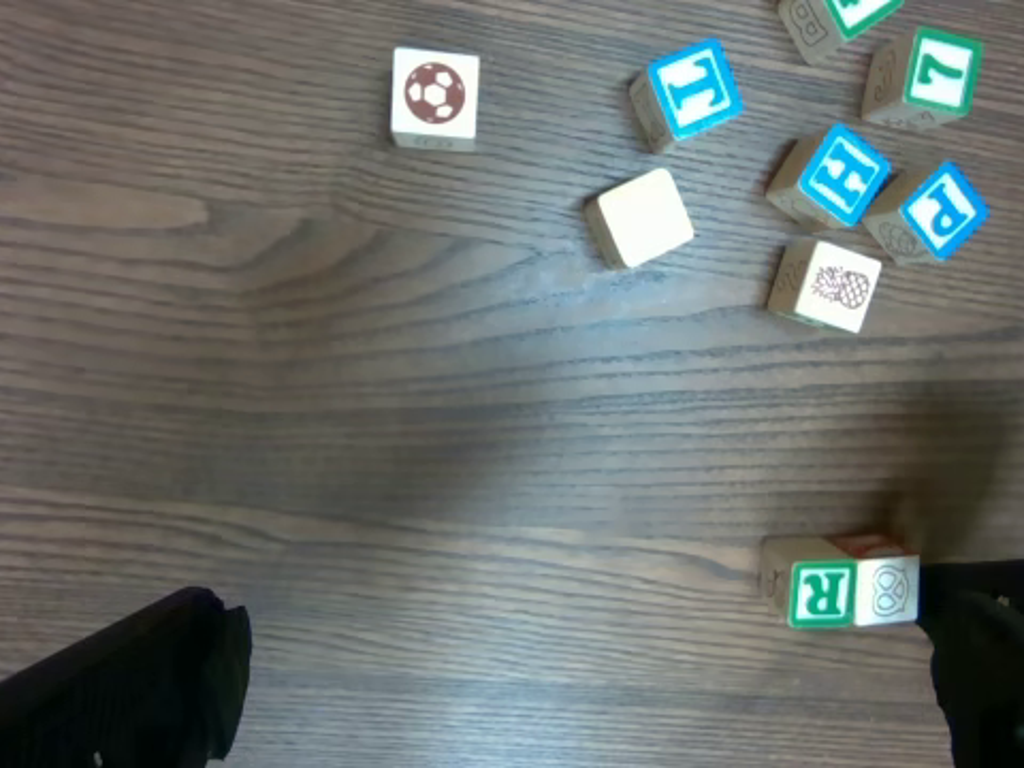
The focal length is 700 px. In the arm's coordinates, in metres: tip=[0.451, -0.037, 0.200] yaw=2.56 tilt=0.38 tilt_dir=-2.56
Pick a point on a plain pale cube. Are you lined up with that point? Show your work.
Plain pale cube: at (636, 214)
Where the gripper would land: (489, 413)
Error right in the image ≈ 0.055 m
Error up in the image ≈ 0.080 m
Image right, in the arm's axes = (cos(yaw), sin(yaw)) = (cos(2.56), sin(2.56)) = (-0.836, 0.549)
Image up, in the arm's axes = (-sin(yaw), cos(yaw)) = (-0.549, -0.836)
Move = error right · image right + error up · image up = 0.055 · (-0.836, 0.549) + 0.080 · (-0.549, -0.836) = (-0.090, -0.037) m
Goal = tip + move = (0.451, -0.037) + (-0.090, -0.037) = (0.361, -0.074) m
Distance to move = √((-0.090)² + (-0.037)²) = 0.097 m
Lined up (within 0.02 m)? 0.097 ≥ 0.02, so no
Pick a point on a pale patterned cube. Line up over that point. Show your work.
Pale patterned cube: at (432, 75)
Where the gripper would land: (489, 413)
Error right in the image ≈ -0.021 m
Error up in the image ≈ 0.127 m
Image right, in the arm's axes = (cos(yaw), sin(yaw)) = (cos(2.56), sin(2.56)) = (-0.836, 0.549)
Image up, in the arm's axes = (-sin(yaw), cos(yaw)) = (-0.549, -0.836)
Move = error right · image right + error up · image up = -0.021 · (-0.836, 0.549) + 0.127 · (-0.549, -0.836) = (-0.052, -0.118) m
Goal = tip + move = (0.451, -0.037) + (-0.052, -0.118) = (0.399, -0.155) m
Distance to move = √((-0.052)² + (-0.118)²) = 0.129 m
Lined up to begin with (within 0.02 m)? 0.129 ≥ 0.02, so no
